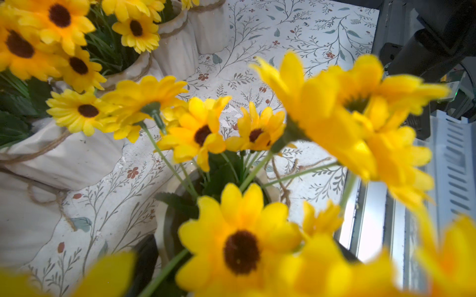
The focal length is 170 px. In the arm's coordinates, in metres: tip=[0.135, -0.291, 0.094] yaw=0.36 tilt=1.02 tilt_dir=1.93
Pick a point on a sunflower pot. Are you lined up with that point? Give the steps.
Sunflower pot: at (65, 160)
Spot straight below the gripper: (237, 249)
Gap right in the picture ~ -0.163 m
Gap up in the picture ~ 0.067 m
Picture right, in the arm's axes = (cos(yaw), sin(yaw)) = (cos(0.36), sin(0.36)) = (0.936, 0.352)
Picture up, in the arm's axes = (-sin(yaw), cos(yaw)) = (-0.352, 0.936)
Move = gap right * picture right + gap up * picture up = -0.163 * (0.936, 0.352) + 0.067 * (-0.352, 0.936) = (-0.176, 0.005) m
Target = tip + move = (0.135, -0.291) + (-0.176, 0.005) = (-0.041, -0.286) m
Length of the move = sqrt((-0.176)**2 + 0.005**2) = 0.176 m
Lined up (within 0.02 m)? 0.176 >= 0.02, so no
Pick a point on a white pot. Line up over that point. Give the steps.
White pot: at (176, 54)
Spot straight below the gripper: (237, 249)
Gap right in the picture ~ -0.089 m
Gap up in the picture ~ 0.230 m
Picture right, in the arm's axes = (cos(yaw), sin(yaw)) = (cos(0.36), sin(0.36)) = (0.936, 0.352)
Picture up, in the arm's axes = (-sin(yaw), cos(yaw)) = (-0.352, 0.936)
Move = gap right * picture right + gap up * picture up = -0.089 * (0.936, 0.352) + 0.230 * (-0.352, 0.936) = (-0.164, 0.184) m
Target = tip + move = (0.135, -0.291) + (-0.164, 0.184) = (-0.029, -0.107) m
Length of the move = sqrt((-0.164)**2 + 0.184**2) = 0.246 m
Lined up to begin with (within 0.02 m)? 0.246 >= 0.02, so no
